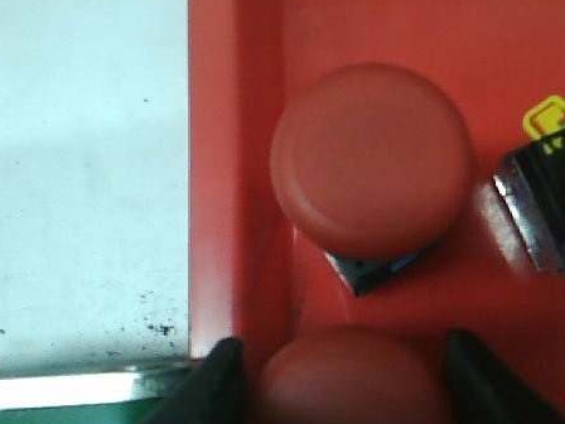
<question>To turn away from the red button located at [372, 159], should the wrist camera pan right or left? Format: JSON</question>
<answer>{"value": "left"}</answer>
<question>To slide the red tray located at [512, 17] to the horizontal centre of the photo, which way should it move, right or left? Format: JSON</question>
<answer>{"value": "left"}</answer>
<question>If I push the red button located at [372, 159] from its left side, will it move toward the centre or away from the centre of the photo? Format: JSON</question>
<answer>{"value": "away from the centre"}</answer>
